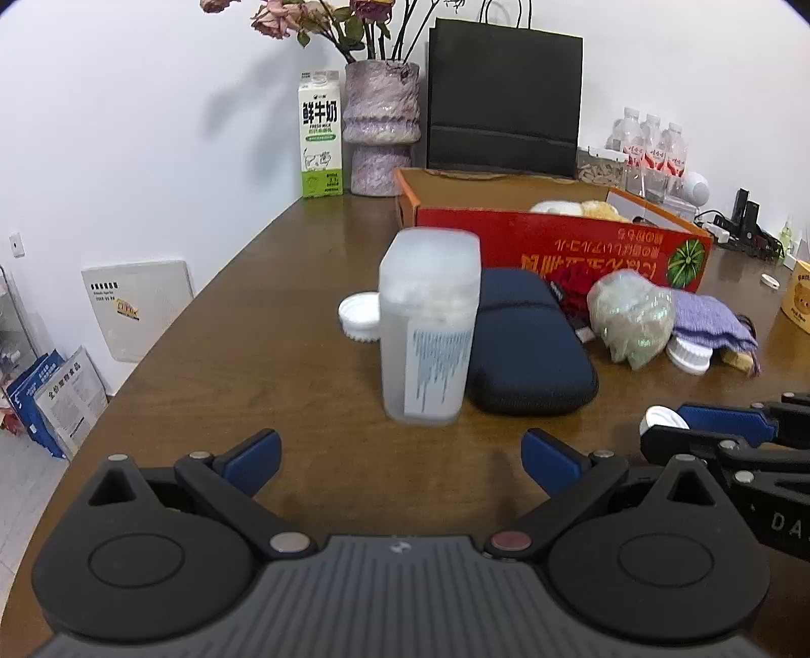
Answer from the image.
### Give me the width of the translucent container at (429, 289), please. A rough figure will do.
4 centimeters

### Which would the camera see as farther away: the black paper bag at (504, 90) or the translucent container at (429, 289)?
the black paper bag

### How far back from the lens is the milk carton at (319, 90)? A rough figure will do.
53 centimeters

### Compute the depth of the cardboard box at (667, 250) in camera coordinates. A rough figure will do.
30 centimeters

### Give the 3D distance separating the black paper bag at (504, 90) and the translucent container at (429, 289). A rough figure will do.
55 centimeters

